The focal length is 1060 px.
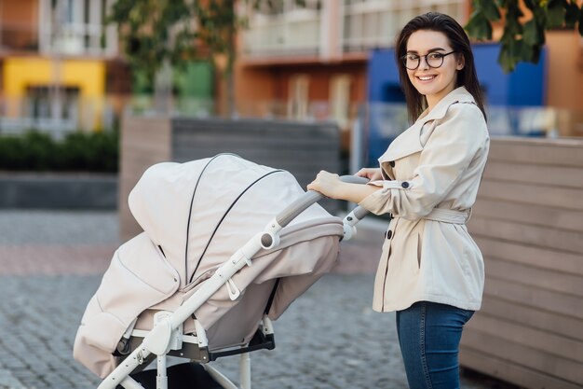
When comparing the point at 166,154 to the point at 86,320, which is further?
the point at 166,154

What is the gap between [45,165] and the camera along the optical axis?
17.8 m

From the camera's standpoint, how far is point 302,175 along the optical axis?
1048cm

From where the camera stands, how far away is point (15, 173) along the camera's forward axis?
17.6 meters

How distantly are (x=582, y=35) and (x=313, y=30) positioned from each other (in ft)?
96.0

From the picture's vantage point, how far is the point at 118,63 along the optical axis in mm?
44250

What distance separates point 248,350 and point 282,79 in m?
35.8

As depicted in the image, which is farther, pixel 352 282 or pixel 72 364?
pixel 352 282

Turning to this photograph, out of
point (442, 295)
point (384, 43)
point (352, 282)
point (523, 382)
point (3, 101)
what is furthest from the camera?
point (384, 43)

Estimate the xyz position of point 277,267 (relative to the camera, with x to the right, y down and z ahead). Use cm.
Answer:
(-5, 26, 371)

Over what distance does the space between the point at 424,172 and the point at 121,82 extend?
4226 centimetres

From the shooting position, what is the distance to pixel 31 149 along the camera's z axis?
58.1 feet

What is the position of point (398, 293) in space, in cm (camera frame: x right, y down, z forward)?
(36, 34, 361)

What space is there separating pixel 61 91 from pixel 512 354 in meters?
39.8

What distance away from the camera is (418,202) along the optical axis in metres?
3.44

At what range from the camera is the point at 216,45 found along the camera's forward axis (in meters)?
13.3

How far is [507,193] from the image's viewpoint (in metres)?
5.72

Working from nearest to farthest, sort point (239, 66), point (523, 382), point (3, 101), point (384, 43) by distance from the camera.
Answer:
point (523, 382), point (3, 101), point (384, 43), point (239, 66)

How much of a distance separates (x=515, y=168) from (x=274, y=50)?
3214 centimetres

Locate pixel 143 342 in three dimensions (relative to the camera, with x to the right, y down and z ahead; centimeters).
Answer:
(-54, 54, 387)

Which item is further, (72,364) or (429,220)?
(72,364)

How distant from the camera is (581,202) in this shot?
521 cm

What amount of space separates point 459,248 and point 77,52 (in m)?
42.8
